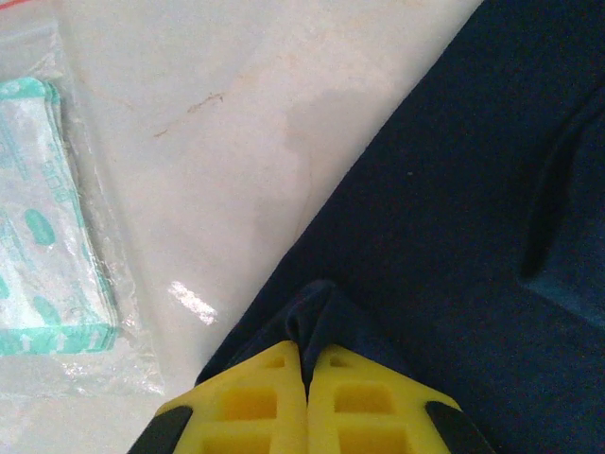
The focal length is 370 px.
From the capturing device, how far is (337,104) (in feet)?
0.346

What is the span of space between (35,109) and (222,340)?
0.092 m

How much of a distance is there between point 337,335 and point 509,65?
85 millimetres

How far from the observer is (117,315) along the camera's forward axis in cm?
12.7

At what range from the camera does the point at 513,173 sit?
0.103 meters

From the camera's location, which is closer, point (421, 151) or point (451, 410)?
point (451, 410)

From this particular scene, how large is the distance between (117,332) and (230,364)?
1.64 inches

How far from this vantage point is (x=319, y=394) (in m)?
0.066

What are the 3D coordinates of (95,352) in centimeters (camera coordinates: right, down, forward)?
(-7.4, 4.5, 13.1)

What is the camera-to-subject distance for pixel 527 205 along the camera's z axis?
0.341ft

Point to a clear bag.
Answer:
(47, 236)

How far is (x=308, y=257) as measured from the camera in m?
0.114

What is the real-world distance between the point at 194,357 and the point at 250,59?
0.098 meters

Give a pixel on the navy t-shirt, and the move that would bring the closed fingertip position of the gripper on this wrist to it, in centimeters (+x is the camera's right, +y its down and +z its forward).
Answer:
[454,208], offset (4.2, -4.0, 1.4)

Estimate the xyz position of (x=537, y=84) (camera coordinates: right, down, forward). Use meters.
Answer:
(0.063, -0.038, 0.098)

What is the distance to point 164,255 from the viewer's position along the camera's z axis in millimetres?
120

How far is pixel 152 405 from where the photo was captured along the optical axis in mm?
135

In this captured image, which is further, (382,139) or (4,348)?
(4,348)

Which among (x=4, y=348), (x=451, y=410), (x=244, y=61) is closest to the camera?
(x=451, y=410)
